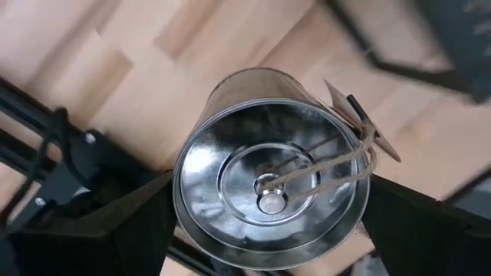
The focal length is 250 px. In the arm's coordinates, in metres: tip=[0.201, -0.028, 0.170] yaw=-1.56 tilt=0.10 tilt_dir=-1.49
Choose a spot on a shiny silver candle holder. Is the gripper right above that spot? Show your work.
Shiny silver candle holder: pixel (269, 168)
Where the gripper would land: (270, 183)
Offset right in the image ≈ -0.003 m
Offset up in the image ≈ 0.015 m
Image right, in the arm's axes = (cos(yaw), sin(yaw)) = (cos(-1.56), sin(-1.56)) = (0.011, -1.000)
Image up, in the arm's axes = (-sin(yaw), cos(yaw)) = (1.000, 0.011)
Move = offset right × image right + offset up × image up = -0.003 × (0.011, -1.000) + 0.015 × (1.000, 0.011) = (0.015, 0.003) m
Target = tip + move = (0.201, -0.028) + (0.015, 0.003) = (0.216, -0.025) m
Distance to move = √(0.015² + 0.003²) = 0.015 m
Lined up (within 0.02 m)? 0.015 < 0.02, so yes
